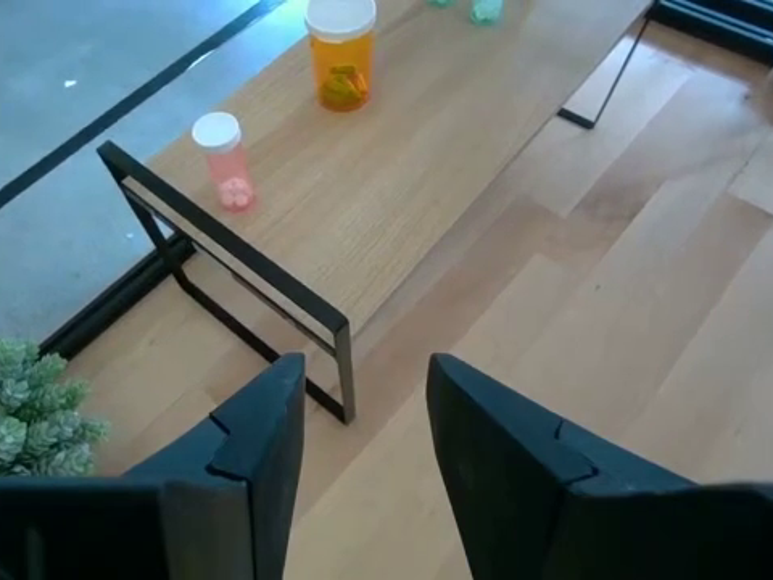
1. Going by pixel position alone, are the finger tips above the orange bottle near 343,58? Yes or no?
no
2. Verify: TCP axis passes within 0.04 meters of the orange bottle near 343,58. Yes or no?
no
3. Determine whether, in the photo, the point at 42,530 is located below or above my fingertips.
below
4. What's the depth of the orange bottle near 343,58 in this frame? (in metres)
approximately 0.332 meters
